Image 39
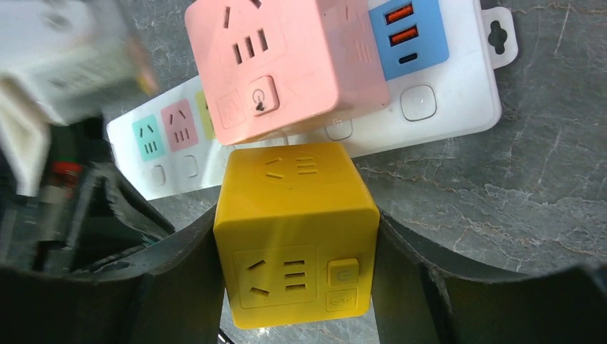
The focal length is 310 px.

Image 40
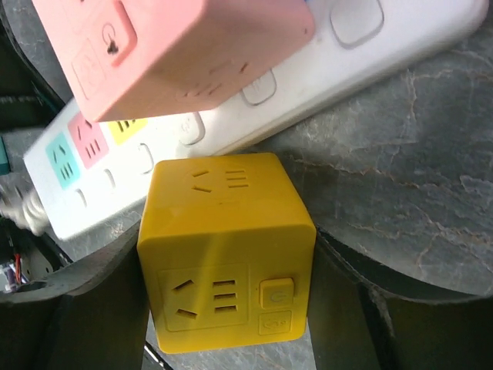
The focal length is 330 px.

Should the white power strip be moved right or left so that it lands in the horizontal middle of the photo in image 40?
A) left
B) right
B)
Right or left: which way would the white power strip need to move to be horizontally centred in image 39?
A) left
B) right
A)
